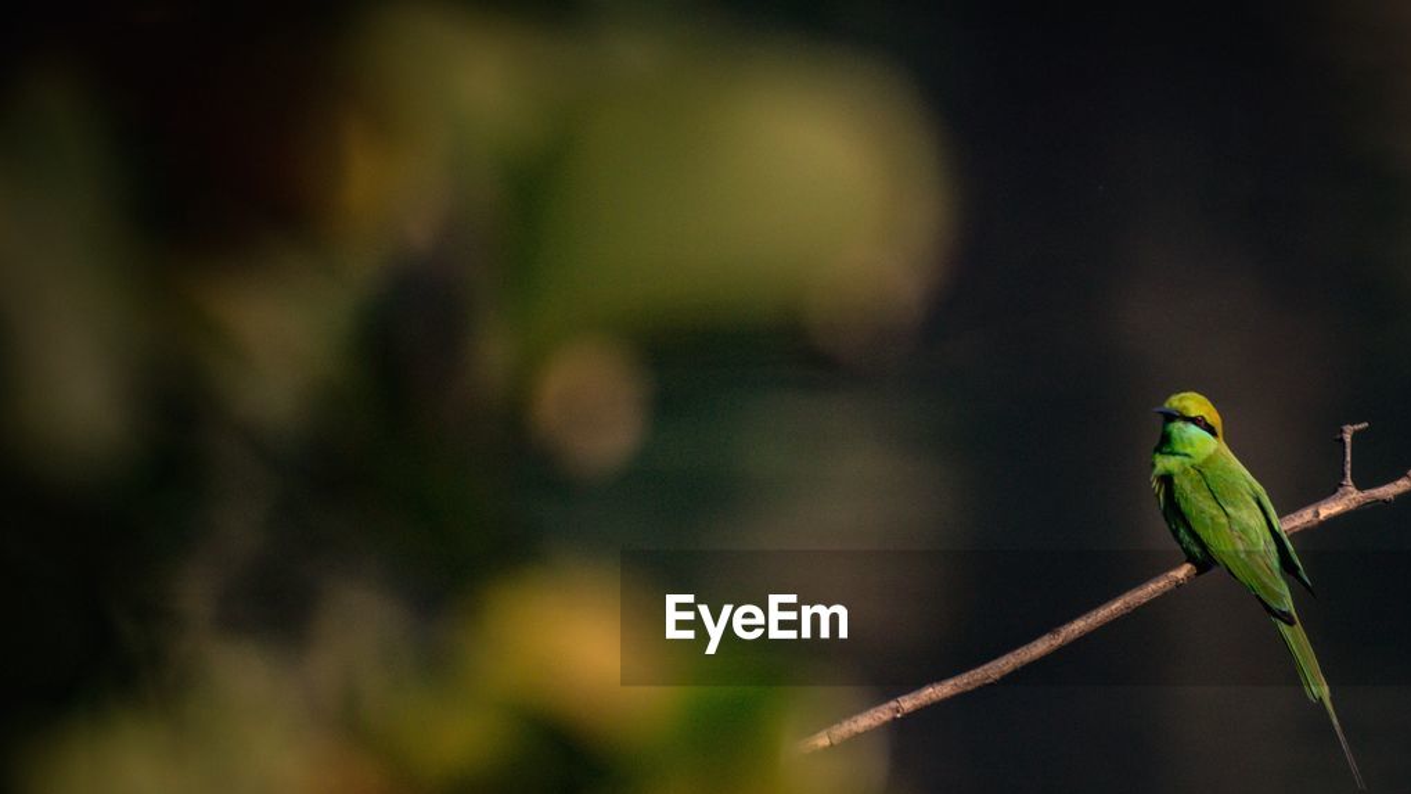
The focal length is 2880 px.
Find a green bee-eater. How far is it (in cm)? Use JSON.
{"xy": [1233, 530], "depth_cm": 147.1}
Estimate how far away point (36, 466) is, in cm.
60.5
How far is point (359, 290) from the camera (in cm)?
62.0
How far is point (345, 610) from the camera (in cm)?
61.8
